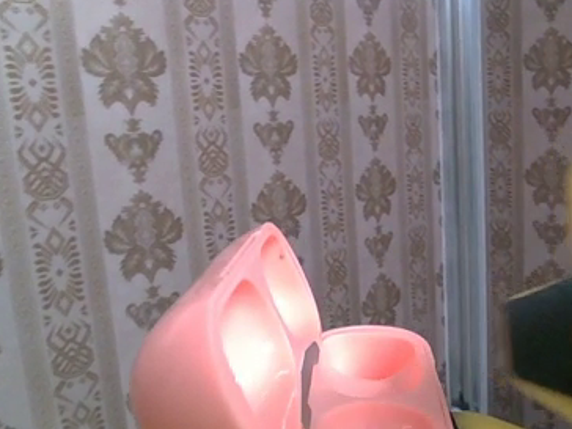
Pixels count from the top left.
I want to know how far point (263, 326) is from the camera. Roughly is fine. Looks like 8 centimetres.
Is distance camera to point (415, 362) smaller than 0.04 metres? Nope
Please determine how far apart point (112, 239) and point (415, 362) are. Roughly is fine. approx 42 centimetres
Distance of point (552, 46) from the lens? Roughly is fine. 66 centimetres.
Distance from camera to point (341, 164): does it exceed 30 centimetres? Yep
